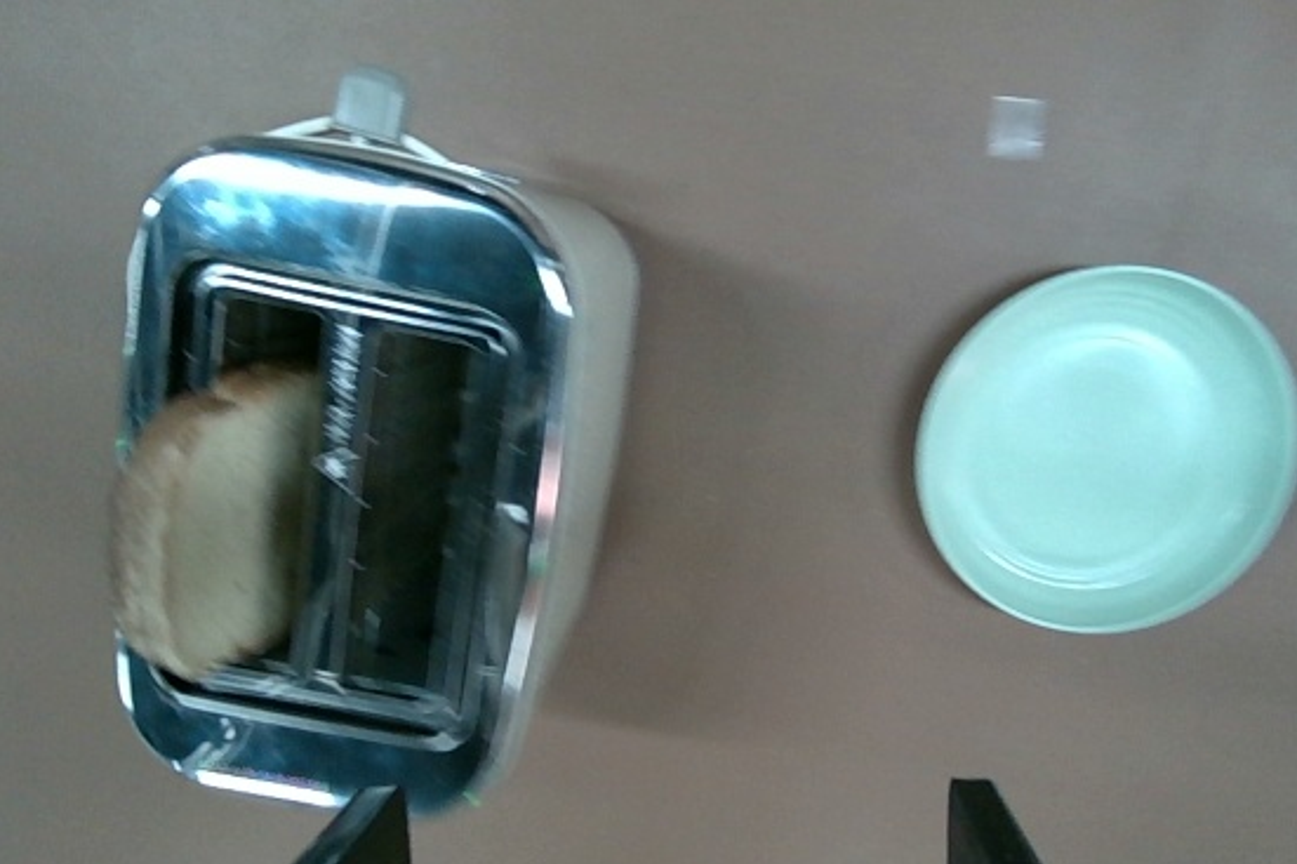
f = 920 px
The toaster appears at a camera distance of 302 millimeters.
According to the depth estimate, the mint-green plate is 491 millimeters from the camera.
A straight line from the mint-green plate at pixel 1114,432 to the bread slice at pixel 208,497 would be 424 millimeters long.
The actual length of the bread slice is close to 102 millimeters.
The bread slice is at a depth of 295 millimeters.
